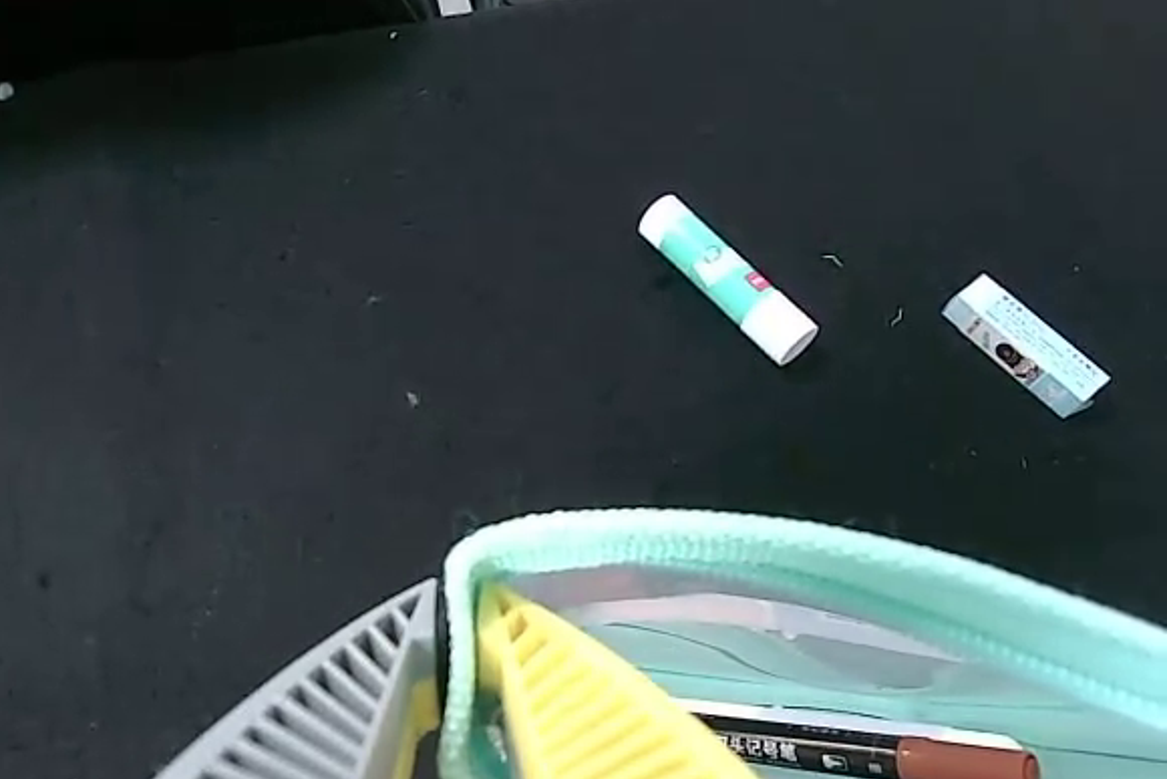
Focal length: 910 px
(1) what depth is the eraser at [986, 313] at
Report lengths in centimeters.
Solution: 29.4 cm
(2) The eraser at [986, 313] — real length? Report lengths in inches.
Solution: 2.0 in
